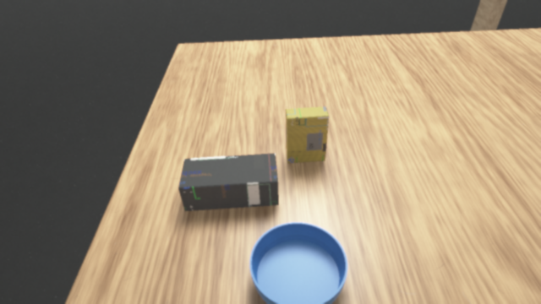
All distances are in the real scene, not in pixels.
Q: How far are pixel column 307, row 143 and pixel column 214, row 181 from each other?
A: 104 millimeters.
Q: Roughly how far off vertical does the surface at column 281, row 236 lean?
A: 13 degrees.
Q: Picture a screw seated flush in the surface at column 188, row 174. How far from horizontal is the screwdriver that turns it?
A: 90 degrees.
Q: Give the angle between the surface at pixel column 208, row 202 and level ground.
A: 90 degrees.
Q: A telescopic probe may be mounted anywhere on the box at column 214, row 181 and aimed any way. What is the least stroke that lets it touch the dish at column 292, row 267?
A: 39 millimeters.
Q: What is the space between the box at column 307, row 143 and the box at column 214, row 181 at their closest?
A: 22 millimeters.
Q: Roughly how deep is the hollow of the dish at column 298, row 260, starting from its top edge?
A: 19 millimeters.
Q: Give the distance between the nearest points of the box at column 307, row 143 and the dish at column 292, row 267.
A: 96 millimeters.
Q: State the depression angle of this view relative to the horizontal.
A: 40 degrees.
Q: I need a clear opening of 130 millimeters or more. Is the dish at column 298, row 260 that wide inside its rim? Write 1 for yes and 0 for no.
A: 0
